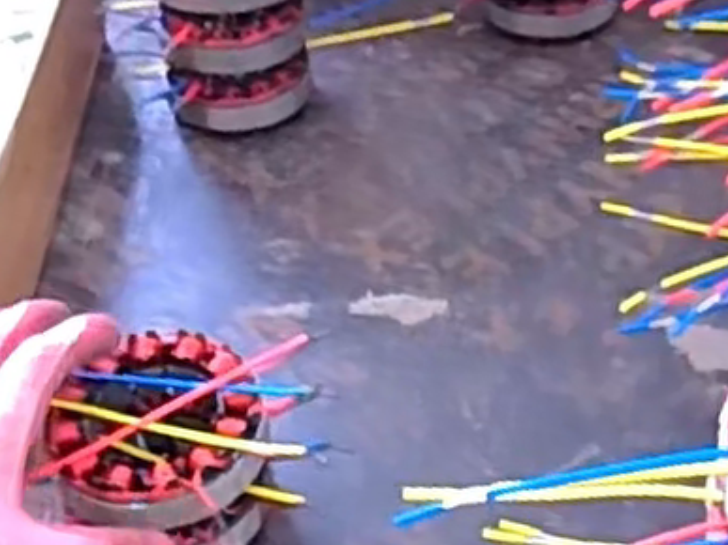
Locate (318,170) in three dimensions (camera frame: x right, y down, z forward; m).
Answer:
(-0.025, -0.058, 0.716)

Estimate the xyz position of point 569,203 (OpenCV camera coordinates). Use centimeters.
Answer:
(10.9, -3.7, 68.3)

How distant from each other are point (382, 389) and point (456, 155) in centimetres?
17.9

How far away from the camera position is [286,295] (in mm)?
646

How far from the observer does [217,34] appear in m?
0.71

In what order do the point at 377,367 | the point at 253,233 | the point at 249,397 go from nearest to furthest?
the point at 249,397
the point at 377,367
the point at 253,233

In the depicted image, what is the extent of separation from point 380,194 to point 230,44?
0.394ft

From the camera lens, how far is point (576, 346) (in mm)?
604

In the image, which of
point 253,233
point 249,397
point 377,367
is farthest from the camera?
point 253,233

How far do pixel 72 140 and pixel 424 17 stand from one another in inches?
9.28

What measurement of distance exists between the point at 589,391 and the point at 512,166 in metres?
0.17

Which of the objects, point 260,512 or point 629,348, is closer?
point 260,512

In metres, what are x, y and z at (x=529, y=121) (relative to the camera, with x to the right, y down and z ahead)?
(0.095, -0.087, 0.737)

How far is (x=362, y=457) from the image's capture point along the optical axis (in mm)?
559

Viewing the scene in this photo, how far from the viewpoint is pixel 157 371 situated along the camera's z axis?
52.9 cm

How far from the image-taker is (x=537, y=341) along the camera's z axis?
60.8cm

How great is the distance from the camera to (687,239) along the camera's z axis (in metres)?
0.65

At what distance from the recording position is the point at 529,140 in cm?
72.4

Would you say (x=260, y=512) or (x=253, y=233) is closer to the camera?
(x=260, y=512)

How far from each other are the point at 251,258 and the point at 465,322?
12.3 cm

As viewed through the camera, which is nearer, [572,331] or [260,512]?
[260,512]

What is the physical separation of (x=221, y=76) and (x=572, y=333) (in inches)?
10.05

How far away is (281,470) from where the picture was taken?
1.800ft
